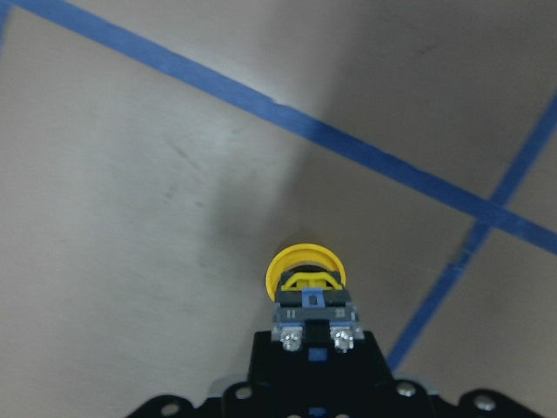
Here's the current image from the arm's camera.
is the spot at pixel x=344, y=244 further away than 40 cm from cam no
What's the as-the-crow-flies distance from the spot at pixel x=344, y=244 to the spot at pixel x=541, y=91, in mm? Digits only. 123
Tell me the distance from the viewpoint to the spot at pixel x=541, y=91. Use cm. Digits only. 19.7
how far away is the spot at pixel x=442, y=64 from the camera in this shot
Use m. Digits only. 0.190
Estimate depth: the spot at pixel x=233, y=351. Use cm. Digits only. 22.7
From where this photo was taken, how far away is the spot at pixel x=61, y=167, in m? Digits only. 0.191
